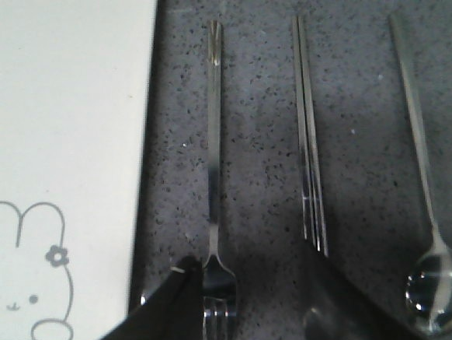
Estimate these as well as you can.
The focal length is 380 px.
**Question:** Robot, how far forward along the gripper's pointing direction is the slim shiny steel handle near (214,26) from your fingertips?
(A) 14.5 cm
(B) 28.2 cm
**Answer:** A

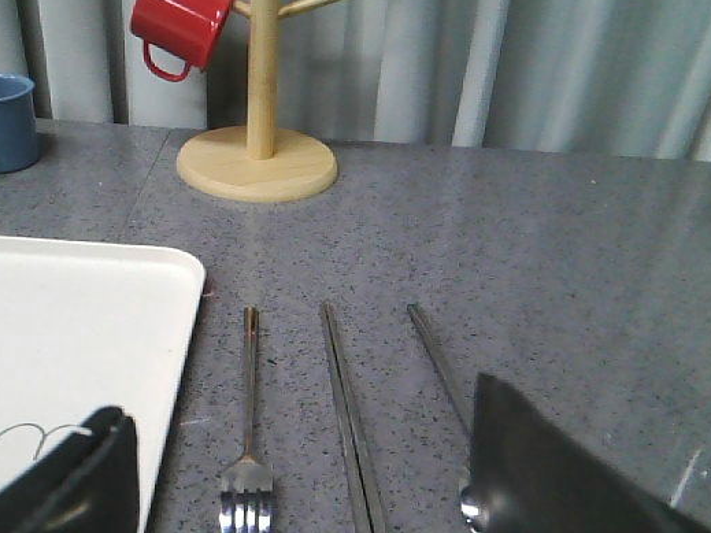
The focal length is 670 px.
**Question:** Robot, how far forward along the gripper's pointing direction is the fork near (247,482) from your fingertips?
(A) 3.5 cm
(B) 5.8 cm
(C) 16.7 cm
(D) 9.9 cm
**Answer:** C

